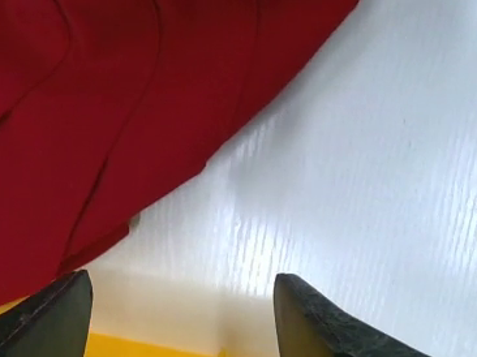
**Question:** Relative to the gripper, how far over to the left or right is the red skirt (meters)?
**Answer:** 0.082 to the left

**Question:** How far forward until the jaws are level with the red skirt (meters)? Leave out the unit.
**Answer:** 0.118

